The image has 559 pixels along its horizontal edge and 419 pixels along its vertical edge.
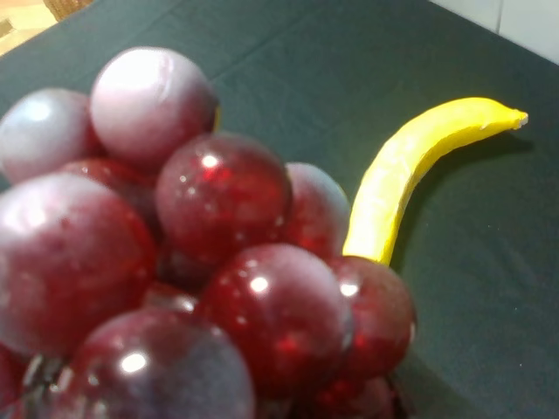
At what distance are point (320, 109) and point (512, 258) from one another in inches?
7.48

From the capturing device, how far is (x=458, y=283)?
346 millimetres

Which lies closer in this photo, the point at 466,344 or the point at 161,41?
the point at 466,344

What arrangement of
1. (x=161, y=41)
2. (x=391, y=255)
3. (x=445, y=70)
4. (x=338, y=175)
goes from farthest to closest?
(x=161, y=41) → (x=445, y=70) → (x=338, y=175) → (x=391, y=255)

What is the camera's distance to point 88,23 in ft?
1.821

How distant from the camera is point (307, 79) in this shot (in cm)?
46.3

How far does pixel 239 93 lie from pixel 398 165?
0.559 ft

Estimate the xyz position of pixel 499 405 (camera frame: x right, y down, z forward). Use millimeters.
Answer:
(123, 111, 304)

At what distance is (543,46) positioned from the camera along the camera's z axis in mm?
429

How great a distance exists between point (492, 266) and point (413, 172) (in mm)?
80

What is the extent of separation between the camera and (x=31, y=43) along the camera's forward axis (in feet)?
1.810

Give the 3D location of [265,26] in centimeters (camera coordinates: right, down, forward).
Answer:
(-1.6, -17.5, 50.9)

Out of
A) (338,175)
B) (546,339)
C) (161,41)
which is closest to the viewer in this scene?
(546,339)

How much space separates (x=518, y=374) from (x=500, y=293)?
5.0 centimetres

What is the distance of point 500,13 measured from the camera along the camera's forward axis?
1.455 ft

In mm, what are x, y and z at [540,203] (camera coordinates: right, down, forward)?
(176, -4, 367)

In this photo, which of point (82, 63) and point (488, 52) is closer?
point (488, 52)

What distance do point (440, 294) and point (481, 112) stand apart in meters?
0.135

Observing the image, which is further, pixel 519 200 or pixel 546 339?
pixel 519 200

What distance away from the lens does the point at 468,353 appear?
0.322 metres

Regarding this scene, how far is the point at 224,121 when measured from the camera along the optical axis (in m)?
0.452

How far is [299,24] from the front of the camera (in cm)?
50.3

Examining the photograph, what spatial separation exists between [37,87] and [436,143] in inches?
14.78
